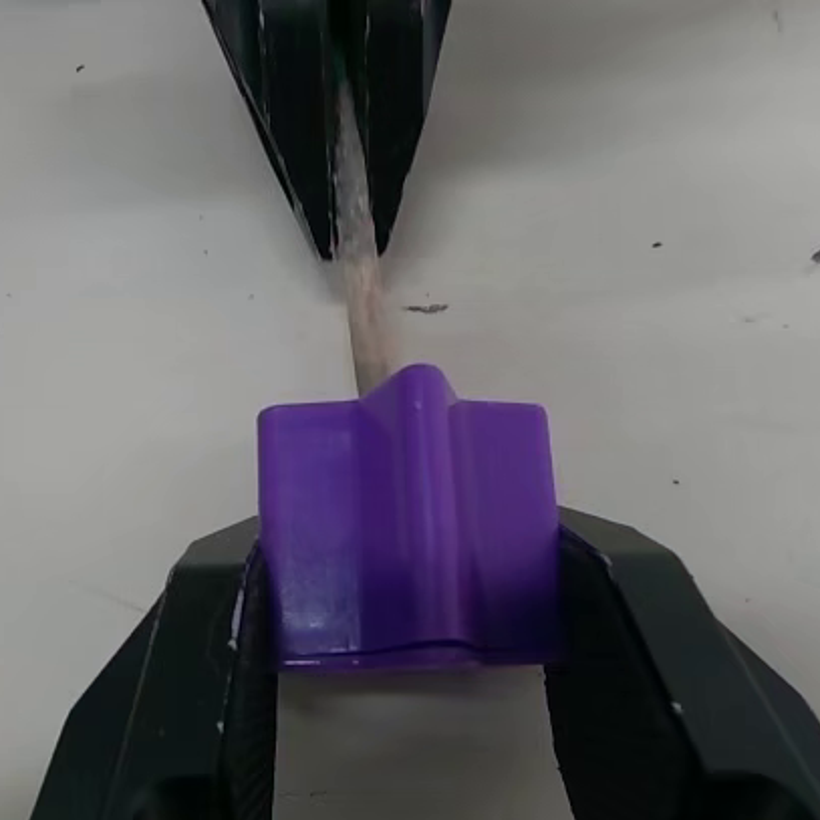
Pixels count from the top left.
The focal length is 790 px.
### i need the depth for the purple block
(in cm) No need to be exact. Format: JSON
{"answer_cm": 8}

### What would you say the width of the purple block is? (in cm) No need to be exact. Format: JSON
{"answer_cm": 3}

